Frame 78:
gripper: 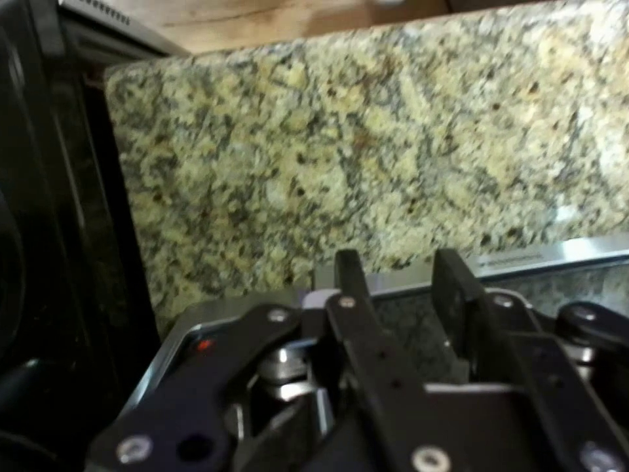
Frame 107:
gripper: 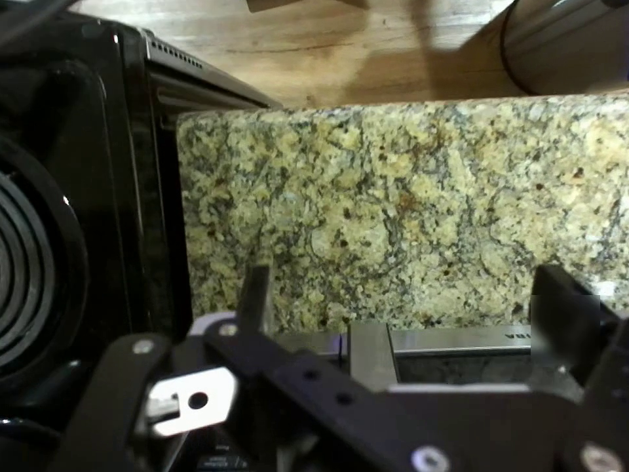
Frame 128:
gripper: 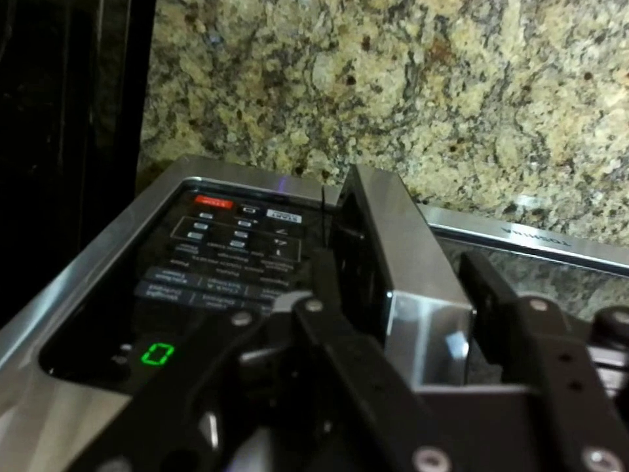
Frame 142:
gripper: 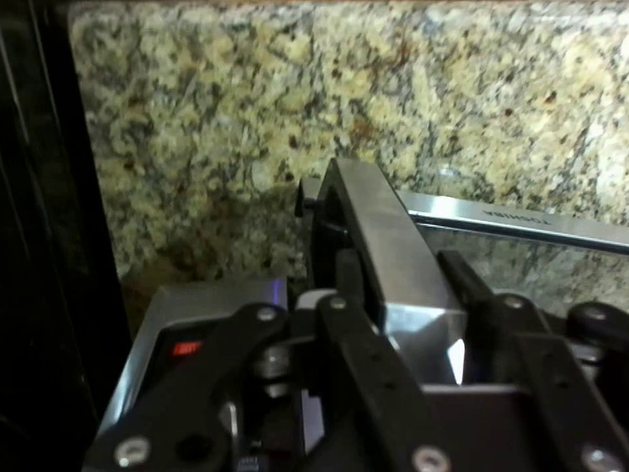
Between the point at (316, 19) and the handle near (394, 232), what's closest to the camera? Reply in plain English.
The handle near (394, 232) is in front.

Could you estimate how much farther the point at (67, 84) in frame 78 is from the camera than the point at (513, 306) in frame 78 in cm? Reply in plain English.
Around 21.1 centimetres deeper.

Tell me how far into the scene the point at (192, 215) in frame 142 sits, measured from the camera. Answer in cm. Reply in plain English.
Around 37.0 centimetres.

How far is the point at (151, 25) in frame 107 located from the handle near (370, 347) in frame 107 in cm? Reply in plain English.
Around 118.3 centimetres, point to point.

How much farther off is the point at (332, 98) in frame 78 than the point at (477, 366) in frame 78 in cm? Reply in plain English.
Just about 24.4 centimetres.

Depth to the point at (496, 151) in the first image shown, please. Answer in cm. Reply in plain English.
Roughly 39.1 centimetres from the viewpoint.

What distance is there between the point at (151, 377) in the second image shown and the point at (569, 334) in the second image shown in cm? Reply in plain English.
About 11.3 centimetres.

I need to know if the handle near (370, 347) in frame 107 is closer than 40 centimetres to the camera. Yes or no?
Yes.

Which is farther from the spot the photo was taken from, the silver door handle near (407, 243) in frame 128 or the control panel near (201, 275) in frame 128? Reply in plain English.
It's the control panel.

